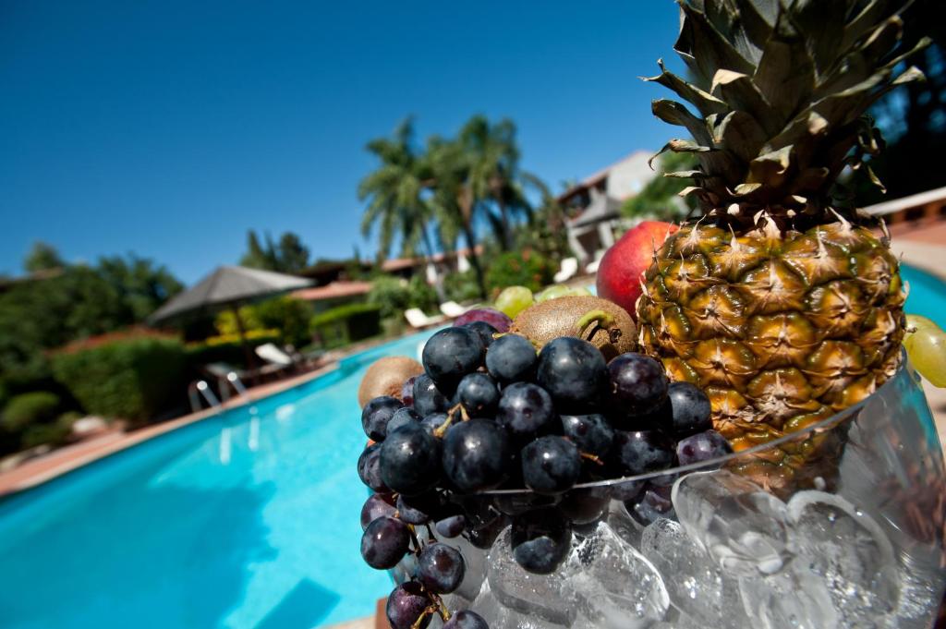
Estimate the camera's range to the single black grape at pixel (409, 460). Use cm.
15.0 centimetres
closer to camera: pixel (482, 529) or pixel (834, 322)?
pixel (482, 529)
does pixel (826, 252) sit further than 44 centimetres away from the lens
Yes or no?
no
